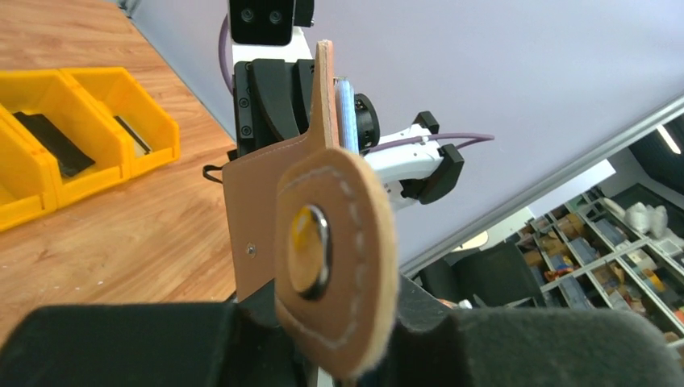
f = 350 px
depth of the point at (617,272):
4364 millimeters
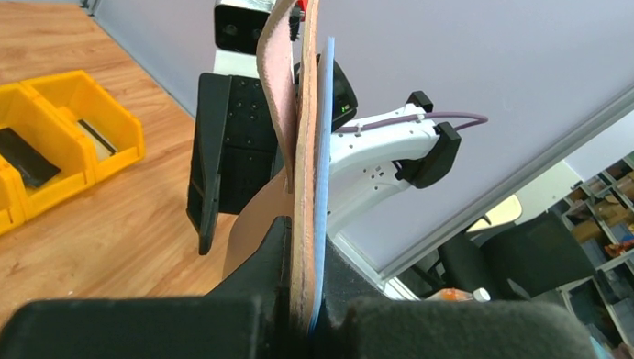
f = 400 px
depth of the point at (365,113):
880 millimeters
